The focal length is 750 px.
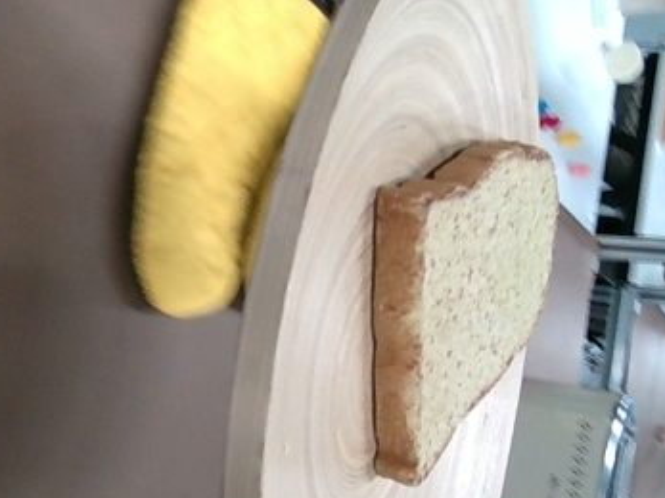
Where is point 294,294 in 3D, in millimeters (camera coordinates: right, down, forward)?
(-7, 9, 141)

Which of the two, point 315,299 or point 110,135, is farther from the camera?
point 110,135

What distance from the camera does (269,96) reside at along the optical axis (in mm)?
482

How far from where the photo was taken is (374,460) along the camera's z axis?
0.265 metres

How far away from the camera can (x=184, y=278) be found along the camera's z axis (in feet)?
1.403

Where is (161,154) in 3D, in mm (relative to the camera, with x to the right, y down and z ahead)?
(-93, -51, 405)

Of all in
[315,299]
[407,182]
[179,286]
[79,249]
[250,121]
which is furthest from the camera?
[250,121]

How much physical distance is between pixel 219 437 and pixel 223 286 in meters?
0.111

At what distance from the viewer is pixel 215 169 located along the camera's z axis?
17.41 inches

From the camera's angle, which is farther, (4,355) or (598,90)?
(598,90)

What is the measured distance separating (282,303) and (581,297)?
1.450 meters

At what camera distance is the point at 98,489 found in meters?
0.399

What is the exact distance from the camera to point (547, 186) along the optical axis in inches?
12.69

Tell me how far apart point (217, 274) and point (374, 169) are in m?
0.236

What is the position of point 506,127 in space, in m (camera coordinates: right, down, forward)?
(0.070, -0.049, 0.311)

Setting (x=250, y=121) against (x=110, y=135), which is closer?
(x=110, y=135)

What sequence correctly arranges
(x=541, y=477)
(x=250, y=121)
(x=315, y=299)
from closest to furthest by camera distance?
(x=315, y=299), (x=250, y=121), (x=541, y=477)

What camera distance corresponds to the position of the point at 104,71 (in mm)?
385

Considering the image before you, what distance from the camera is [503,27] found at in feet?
0.914

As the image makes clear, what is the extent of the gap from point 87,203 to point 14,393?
0.103 metres

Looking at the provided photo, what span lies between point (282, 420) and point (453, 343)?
0.091 meters

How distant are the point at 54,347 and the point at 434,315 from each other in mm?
211

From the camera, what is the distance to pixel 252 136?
0.473m
